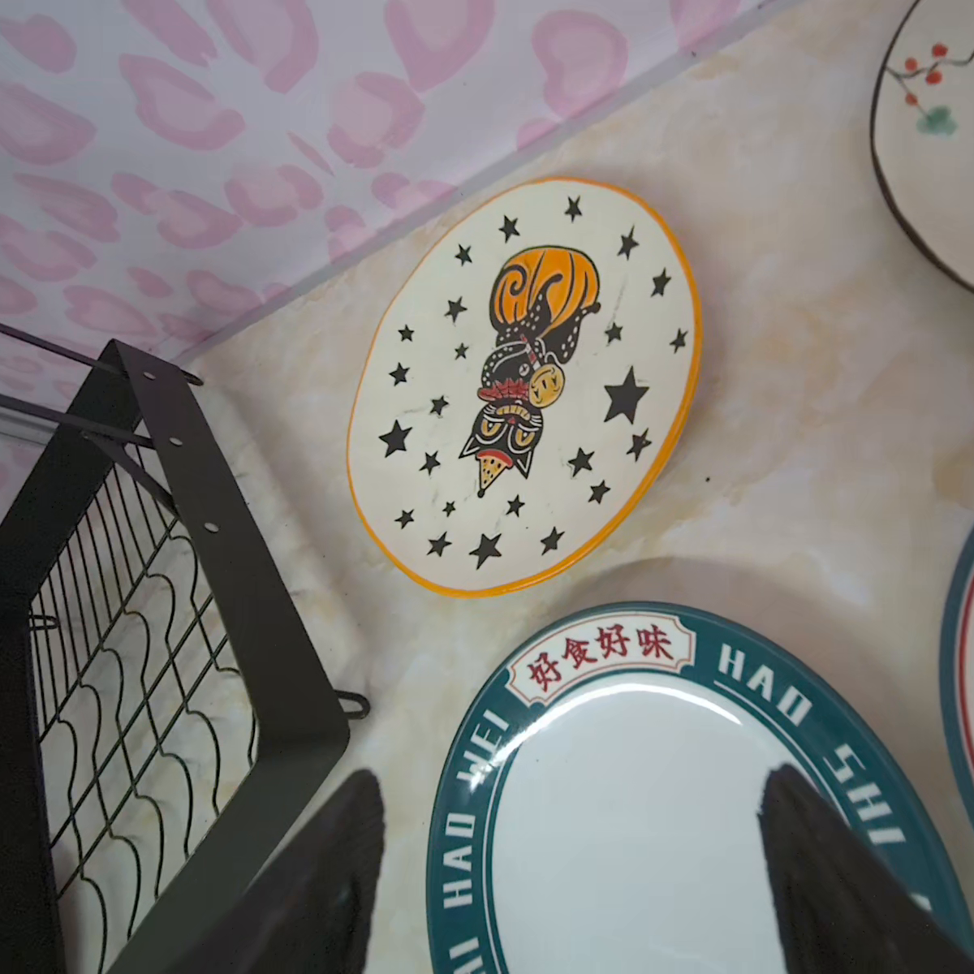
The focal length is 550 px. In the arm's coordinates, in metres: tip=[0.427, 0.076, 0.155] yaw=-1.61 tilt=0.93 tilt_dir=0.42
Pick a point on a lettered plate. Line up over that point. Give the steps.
Lettered plate: at (633, 825)
Where the gripper would land: (741, 741)
Error right in the image ≈ -0.049 m
Error up in the image ≈ -0.032 m
Image right, in the arm's axes = (cos(yaw), sin(yaw)) = (cos(-1.61), sin(-1.61)) = (-0.039, -0.999)
Image up, in the arm's axes = (-sin(yaw), cos(yaw)) = (0.999, -0.039)
Move = error right × image right + error up × image up = -0.049 × (-0.039, -0.999) + (-0.032) × (0.999, -0.039) = (-0.030, 0.050) m
New position = tip + move = (0.427, 0.076) + (-0.030, 0.050) = (0.397, 0.126) m
Distance to move = √((-0.030)² + 0.050²) = 0.058 m
Already lined up (within 0.02 m)? 0.058 ≥ 0.02, so no
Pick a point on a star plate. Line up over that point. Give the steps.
Star plate: at (523, 387)
Where the gripper would land: (741, 741)
Error right in the image ≈ -0.101 m
Error up in the image ≈ 0.167 m
Image right, in the arm's axes = (cos(yaw), sin(yaw)) = (cos(-1.61), sin(-1.61)) = (-0.039, -0.999)
Image up, in the arm's axes = (-sin(yaw), cos(yaw)) = (0.999, -0.039)
Move = error right × image right + error up × image up = -0.101 × (-0.039, -0.999) + 0.167 × (0.999, -0.039) = (0.171, 0.094) m
New position = tip + move = (0.427, 0.076) + (0.171, 0.094) = (0.598, 0.170) m
Distance to move = √(0.171² + 0.094²) = 0.195 m
Already lined up (within 0.02 m)? 0.195 ≥ 0.02, so no
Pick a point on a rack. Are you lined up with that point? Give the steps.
Rack: at (231, 541)
Where the gripper would land: (741, 741)
Error right in the image ≈ -0.287 m
Error up in the image ≈ 0.100 m
Image right, in the arm's axes = (cos(yaw), sin(yaw)) = (cos(-1.61), sin(-1.61)) = (-0.039, -0.999)
Image up, in the arm's axes = (-sin(yaw), cos(yaw)) = (0.999, -0.039)
Move = error right × image right + error up × image up = -0.287 × (-0.039, -0.999) + 0.100 × (0.999, -0.039) = (0.111, 0.283) m
New position = tip + move = (0.427, 0.076) + (0.111, 0.283) = (0.538, 0.359) m
Distance to move = √(0.111² + 0.283²) = 0.304 m
Lined up (within 0.02 m)? 0.304 ≥ 0.02, so no
